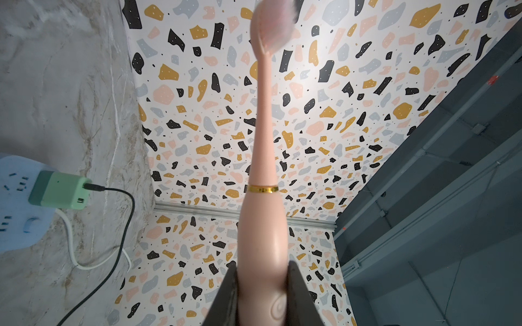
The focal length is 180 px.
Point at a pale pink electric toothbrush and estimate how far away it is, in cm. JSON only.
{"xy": [263, 228], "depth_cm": 7.5}
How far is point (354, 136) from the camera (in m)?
0.688
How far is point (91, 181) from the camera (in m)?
0.251
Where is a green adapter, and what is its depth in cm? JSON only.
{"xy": [58, 191], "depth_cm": 22.5}
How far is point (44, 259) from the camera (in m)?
0.287
